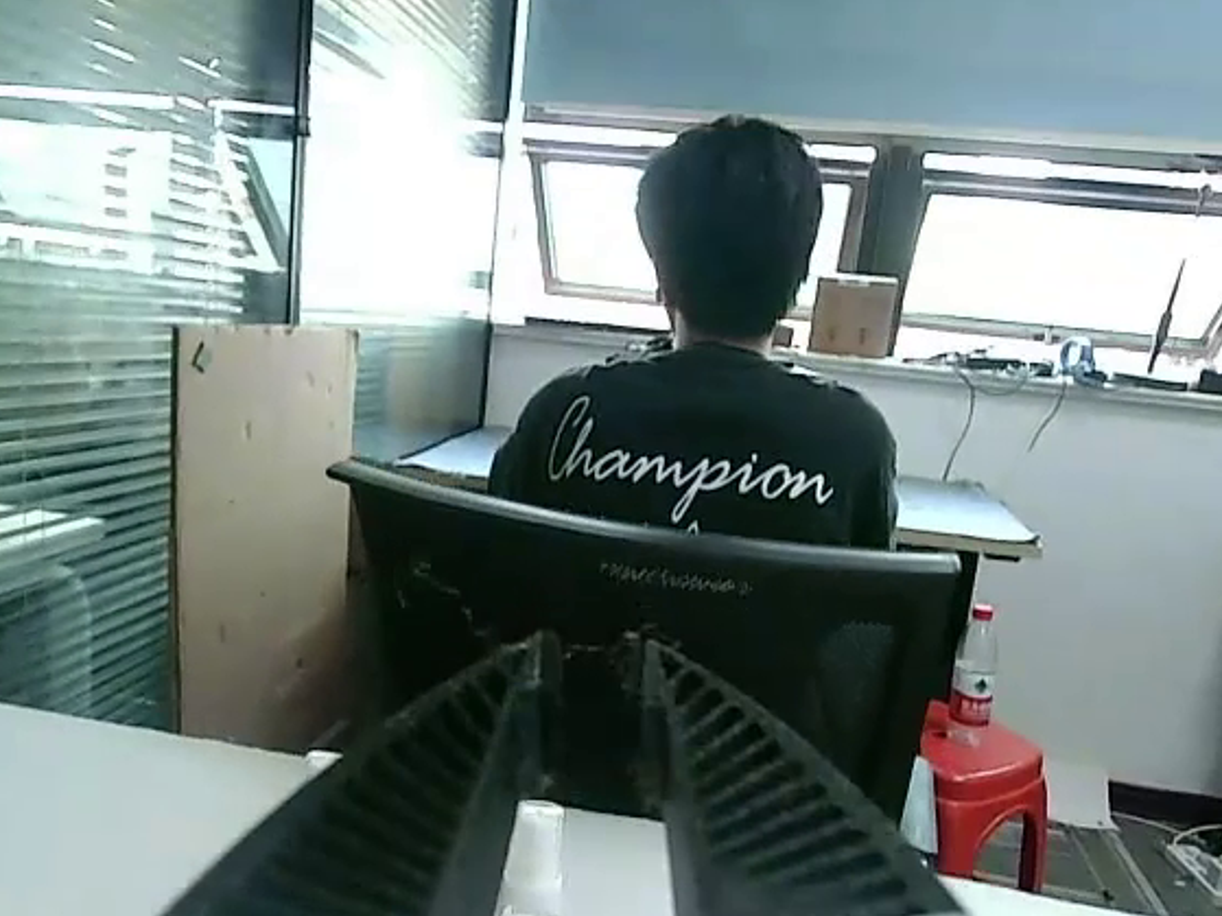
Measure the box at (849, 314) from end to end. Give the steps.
Real size ≈ 17.7 cm
Endpoints: (813, 310), (894, 319)
Size in the image = √((894 - 813)² + (319 - 310)²) = 81 px
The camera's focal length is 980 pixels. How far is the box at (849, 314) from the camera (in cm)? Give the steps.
Depth = focal length · real size / size in the image = 980 · 17.7 / 81 = 214.1 cm
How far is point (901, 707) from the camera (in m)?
0.728
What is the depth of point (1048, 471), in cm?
225.1
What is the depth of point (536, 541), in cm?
71.4
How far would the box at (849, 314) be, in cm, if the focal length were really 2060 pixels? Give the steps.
Depth = focal length · real size / size in the image = 2060 · 17.7 / 81 = 450.1 cm
